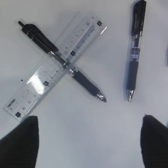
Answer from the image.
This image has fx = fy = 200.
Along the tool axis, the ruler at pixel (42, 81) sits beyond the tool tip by 5.3in.
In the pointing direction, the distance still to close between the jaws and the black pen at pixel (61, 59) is 5.7in.
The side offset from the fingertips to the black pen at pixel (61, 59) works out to 1.3in to the left.
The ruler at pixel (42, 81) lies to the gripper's left.
